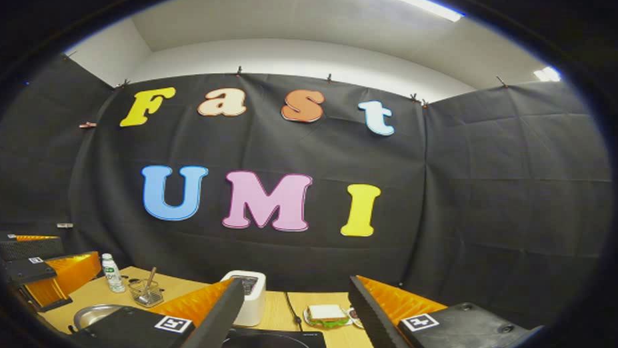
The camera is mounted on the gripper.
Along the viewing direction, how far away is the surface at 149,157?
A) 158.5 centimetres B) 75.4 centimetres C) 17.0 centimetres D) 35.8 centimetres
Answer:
B
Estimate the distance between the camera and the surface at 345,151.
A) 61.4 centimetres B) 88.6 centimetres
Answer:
B
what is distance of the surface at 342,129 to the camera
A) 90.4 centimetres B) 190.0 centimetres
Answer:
A
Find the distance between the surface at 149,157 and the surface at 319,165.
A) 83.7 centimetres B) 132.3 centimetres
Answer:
A
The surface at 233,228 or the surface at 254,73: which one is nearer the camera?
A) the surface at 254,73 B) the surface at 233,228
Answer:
B
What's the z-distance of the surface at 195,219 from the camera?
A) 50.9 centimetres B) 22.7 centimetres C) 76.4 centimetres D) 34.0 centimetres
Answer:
C
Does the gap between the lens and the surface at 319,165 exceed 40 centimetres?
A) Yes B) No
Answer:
A
